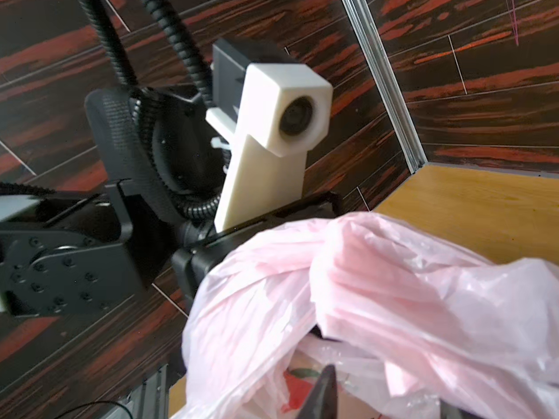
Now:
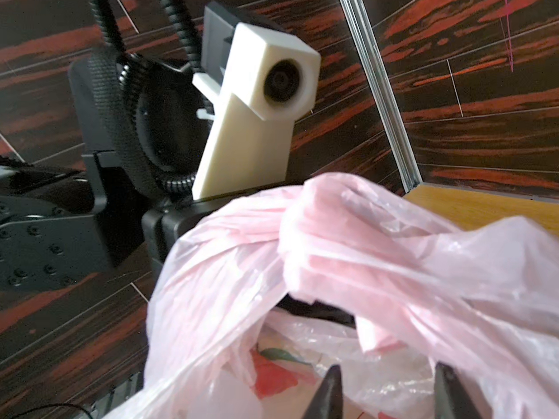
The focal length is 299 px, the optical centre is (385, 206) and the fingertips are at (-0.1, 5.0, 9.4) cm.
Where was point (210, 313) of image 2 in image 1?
[243, 341]
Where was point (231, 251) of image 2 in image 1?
[260, 282]
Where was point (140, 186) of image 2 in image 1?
[163, 214]
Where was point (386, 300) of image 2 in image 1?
[410, 348]
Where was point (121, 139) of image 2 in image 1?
[140, 170]
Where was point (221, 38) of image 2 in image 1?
[232, 78]
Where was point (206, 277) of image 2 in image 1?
[237, 307]
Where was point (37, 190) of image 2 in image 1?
[64, 220]
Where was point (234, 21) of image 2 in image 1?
[244, 62]
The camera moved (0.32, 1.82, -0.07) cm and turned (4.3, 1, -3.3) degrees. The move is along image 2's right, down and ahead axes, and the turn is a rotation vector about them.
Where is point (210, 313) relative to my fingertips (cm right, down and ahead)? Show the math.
Same point in image 1: (243, 341)
Lens distortion: small
Corrected for the turn = (243, 341) rotated by (-4.3, -1, 3.3) degrees = (223, 361)
Disparity in y = 361 - 313 = 48 px
Pixels from centre = 361 - 206 = 155 px
Depth = (focal length × move down - pixels from centre × move ahead) / disparity = (299 × 1.82 - 155 × (-0.07)) / 48 = (544.18 - (-10.85)) / 48 = 555.03 / 48 = 11.6 cm
Right of the camera ≈ -6.9 cm
Down from the camera ≈ 3.9 cm
Offset = (right, down, depth) - fingertips = (-6.9, 3.9, 11.6) - (-0.1, 5.0, 9.4) = (-6.8, -1.1, 2.2) cm
Would the fingertips close on that exact spot? no
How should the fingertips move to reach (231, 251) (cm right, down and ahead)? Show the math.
Same point in image 1: (260, 282)
Lens distortion: small
Corrected for the turn = (260, 282) rotated by (-4.3, -1, 3.3) degrees = (246, 299)
Disparity in y = 299 - 251 = 48 px
Pixels from centre = 299 - 206 = 93 px
Depth = (focal length × move down - pixels from centre × move ahead) / disparity = (299 × 1.82 - 93 × (-0.07)) / 48 = (544.18 - (-6.51)) / 48 = 550.69 / 48 = 11.5 cm
Right of the camera = (x - centre x) × depth / focal length = (231 - 385) × 11.5 / 299 = -5.9 cm
Down from the camera = (y - centre y) × depth / focal length = (251 - 206) × 11.5 / 299 = 1.7 cm
Offset = (right, down, depth) - fingertips = (-5.9, 1.7, 11.5) - (-0.1, 5.0, 9.4) = (-5.8, -3.3, 2.1) cm
Would the fingertips close on that exact spot? no
